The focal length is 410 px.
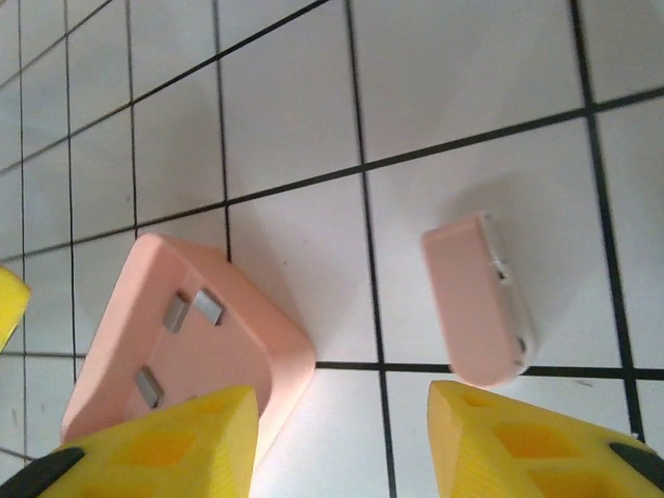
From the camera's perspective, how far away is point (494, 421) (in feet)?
0.229

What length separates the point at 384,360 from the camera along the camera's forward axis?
20.0 centimetres

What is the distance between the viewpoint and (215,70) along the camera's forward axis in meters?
0.273

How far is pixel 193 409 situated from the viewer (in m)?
0.077

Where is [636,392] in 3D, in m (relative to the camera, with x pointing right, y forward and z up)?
(0.110, 0.147, -0.050)

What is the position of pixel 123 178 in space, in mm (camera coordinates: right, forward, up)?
(-167, 327, 60)

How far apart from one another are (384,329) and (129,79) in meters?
0.289

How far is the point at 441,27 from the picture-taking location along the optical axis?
19.0 centimetres

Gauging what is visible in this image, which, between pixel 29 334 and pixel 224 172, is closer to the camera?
pixel 224 172

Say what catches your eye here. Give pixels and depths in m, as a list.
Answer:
- white gridded tabletop [466, 94]: 0.183 m
- pink rounded-square plastic tray [284, 363]: 0.189 m
- short pink plastic stapler [472, 300]: 0.144 m

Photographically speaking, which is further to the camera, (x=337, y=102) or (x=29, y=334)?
(x=29, y=334)

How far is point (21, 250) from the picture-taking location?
42.5cm

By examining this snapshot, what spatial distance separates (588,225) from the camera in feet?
0.514

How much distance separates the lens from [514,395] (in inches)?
6.64

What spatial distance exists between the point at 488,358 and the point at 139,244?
7.74 inches

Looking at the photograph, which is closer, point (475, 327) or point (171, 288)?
point (475, 327)

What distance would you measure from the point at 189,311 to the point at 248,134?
124 mm

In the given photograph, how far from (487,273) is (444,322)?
0.023 meters
